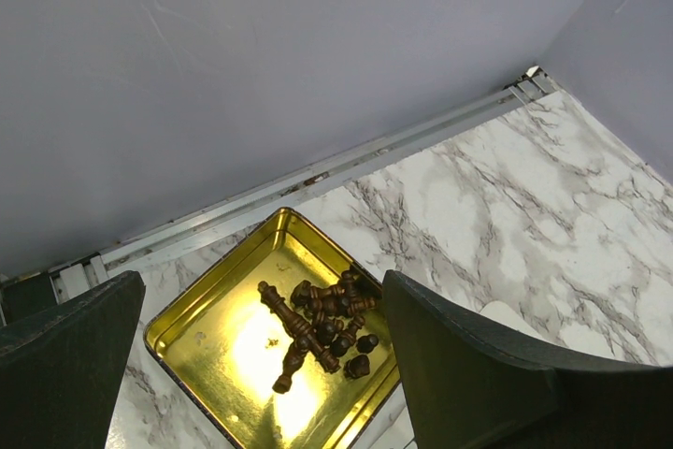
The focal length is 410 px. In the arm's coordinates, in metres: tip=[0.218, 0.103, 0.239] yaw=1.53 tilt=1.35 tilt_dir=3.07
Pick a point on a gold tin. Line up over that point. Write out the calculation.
Gold tin: at (218, 340)
Spot straight below the gripper: (239, 370)
Gap right in the picture ≈ -0.020 m
Gap up in the picture ≈ 0.025 m
Picture right, in the arm's axes = (cos(yaw), sin(yaw)) = (cos(1.53), sin(1.53)) = (0.041, 0.999)
Picture up, in the arm's axes = (-sin(yaw), cos(yaw)) = (-0.999, 0.041)
Move = gap right × picture right + gap up × picture up = -0.020 × (0.041, 0.999) + 0.025 × (-0.999, 0.041) = (-0.026, -0.019) m
New position = tip + move = (0.218, 0.103) + (-0.026, -0.019) = (0.192, 0.084) m
Distance to move = √((-0.026)² + (-0.019)²) = 0.032 m
Lined up to begin with (within 0.02 m)? 0.032 ≥ 0.02, so no
